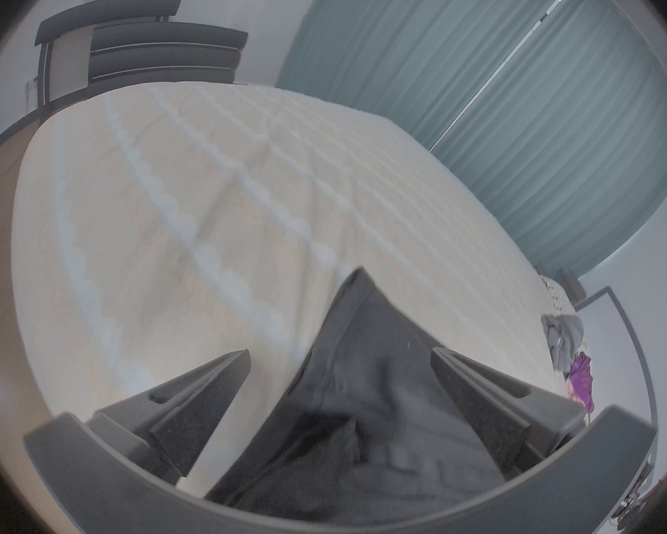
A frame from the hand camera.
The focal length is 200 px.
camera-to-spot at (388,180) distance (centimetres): 33.8
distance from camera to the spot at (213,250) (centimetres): 12.4
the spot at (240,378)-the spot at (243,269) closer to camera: spot at (240,378)
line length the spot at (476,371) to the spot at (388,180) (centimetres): 34.4
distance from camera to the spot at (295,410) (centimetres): 9.3
